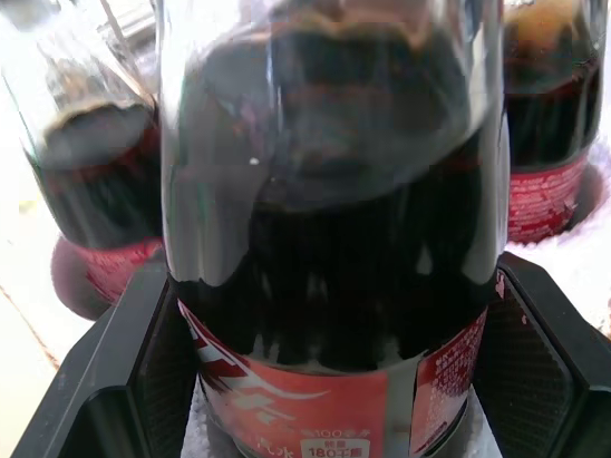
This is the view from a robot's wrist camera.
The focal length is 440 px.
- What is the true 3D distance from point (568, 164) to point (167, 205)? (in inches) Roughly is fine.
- 5 inches
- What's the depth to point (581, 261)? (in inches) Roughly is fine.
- 5 inches
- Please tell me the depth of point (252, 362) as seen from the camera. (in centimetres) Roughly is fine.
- 6 centimetres
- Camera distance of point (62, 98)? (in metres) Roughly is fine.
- 0.12 metres
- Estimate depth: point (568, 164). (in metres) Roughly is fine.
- 0.13 metres
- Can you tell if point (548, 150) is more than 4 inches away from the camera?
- yes
